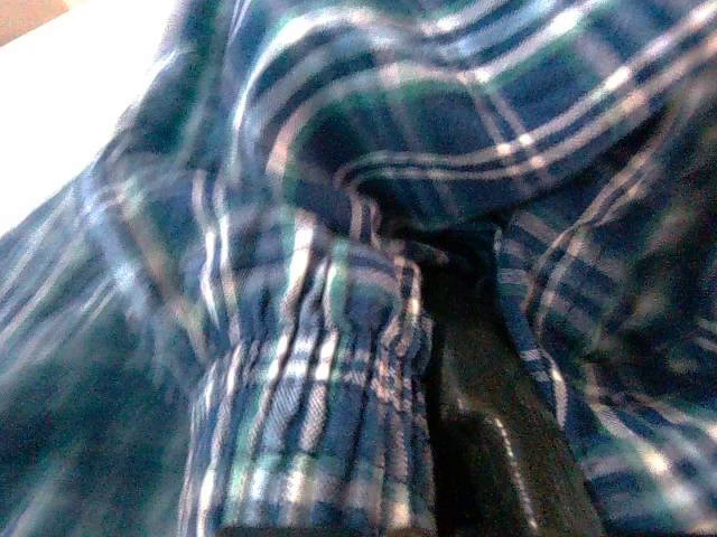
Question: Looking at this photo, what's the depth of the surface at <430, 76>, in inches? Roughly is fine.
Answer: 3

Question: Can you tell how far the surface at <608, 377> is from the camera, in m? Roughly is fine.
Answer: 0.08

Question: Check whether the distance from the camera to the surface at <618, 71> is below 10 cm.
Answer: Yes.

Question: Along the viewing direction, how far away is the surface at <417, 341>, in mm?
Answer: 60

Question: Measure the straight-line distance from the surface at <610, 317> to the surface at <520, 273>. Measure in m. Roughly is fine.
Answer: 0.02

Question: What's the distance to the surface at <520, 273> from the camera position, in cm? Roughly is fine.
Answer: 8

